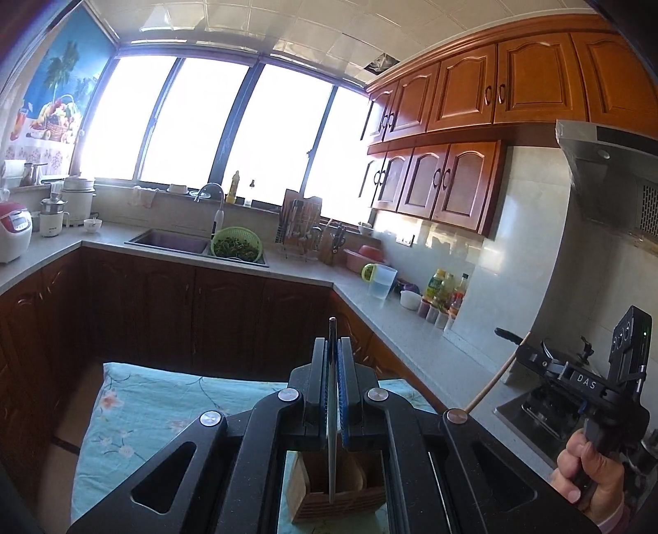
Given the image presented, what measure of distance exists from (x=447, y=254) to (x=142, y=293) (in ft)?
5.441

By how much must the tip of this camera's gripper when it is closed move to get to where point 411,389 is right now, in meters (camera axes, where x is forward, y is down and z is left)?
(0.534, 0.279, -0.227)

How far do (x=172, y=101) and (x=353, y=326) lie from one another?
6.627 feet

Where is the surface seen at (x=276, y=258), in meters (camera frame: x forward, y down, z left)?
(1.490, -0.139, 0.338)

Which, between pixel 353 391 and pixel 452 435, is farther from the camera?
pixel 353 391

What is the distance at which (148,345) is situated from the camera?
1.082m

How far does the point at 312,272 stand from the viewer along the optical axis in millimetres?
1405

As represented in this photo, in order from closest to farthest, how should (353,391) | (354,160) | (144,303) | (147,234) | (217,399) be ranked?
(353,391) → (217,399) → (144,303) → (147,234) → (354,160)

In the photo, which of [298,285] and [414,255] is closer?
[298,285]

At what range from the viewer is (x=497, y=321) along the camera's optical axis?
2.594 ft

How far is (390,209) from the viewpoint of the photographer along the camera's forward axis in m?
1.446

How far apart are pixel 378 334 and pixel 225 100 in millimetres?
1877

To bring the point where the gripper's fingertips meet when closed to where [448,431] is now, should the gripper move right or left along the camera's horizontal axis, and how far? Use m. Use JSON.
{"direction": "right", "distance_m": 0.035}

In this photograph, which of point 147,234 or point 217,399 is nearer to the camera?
point 217,399

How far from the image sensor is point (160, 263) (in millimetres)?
997

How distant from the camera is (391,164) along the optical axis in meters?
1.493

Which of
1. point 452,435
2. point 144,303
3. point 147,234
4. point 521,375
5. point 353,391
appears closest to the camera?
point 452,435

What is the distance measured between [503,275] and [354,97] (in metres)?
1.823

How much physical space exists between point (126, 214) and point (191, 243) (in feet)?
1.924

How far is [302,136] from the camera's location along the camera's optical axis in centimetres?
170.1

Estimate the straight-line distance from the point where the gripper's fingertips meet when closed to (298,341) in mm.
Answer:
1334

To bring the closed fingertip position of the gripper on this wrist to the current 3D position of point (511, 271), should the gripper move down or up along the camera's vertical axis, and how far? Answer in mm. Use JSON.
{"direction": "up", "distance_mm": 72}

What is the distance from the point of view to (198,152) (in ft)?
4.833

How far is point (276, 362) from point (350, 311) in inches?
23.43

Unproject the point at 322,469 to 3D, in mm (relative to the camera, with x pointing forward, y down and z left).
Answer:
(245, 228, 14)

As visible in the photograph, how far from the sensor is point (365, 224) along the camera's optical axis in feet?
6.698

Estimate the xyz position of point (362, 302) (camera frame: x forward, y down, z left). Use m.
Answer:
(1.169, 0.098, -0.137)
